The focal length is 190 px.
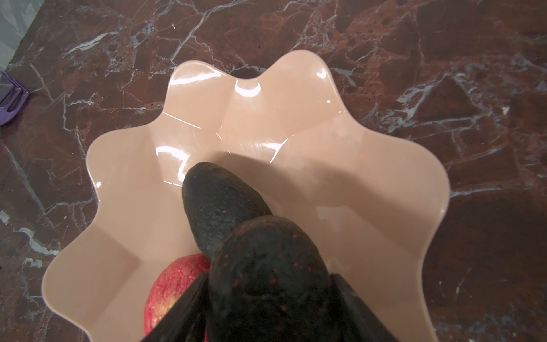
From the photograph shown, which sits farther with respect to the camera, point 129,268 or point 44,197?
point 44,197

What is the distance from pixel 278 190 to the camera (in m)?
0.169

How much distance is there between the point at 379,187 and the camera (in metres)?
0.114

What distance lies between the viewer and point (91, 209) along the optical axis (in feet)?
0.775

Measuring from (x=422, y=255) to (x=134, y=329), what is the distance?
197 millimetres

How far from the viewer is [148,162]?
174 millimetres

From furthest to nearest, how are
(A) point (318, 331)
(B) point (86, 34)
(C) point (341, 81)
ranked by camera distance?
(B) point (86, 34), (C) point (341, 81), (A) point (318, 331)

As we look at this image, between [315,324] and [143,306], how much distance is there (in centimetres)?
15.1

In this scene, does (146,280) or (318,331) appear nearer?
(318,331)

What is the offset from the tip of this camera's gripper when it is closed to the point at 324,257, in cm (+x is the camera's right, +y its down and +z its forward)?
(4.3, 0.8, 4.7)

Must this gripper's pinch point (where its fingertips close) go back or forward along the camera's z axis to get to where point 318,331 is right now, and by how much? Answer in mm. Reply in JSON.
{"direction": "back", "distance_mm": 26}

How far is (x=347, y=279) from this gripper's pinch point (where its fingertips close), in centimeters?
6.4

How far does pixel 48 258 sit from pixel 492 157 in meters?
0.459

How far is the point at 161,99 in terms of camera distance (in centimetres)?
25.0

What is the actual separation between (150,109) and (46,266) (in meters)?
0.219

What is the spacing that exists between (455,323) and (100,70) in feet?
1.597

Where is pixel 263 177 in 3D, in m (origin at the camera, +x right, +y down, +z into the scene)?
(-0.003, 0.005, 0.173)

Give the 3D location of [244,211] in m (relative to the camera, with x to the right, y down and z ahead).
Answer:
(-0.014, 0.023, 0.123)

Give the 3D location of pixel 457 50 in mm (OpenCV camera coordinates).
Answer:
(167, -99, 168)

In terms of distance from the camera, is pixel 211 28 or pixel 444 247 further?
pixel 211 28

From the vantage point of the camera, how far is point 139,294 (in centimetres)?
15.5

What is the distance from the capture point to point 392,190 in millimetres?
107

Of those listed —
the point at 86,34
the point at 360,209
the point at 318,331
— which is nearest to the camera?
the point at 318,331

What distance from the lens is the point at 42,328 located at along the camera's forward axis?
8.41 inches

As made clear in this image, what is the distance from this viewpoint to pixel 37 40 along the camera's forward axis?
1.246 feet

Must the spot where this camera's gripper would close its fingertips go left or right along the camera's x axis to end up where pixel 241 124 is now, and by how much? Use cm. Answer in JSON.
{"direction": "left", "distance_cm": 2.1}

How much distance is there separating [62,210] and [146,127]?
0.643ft
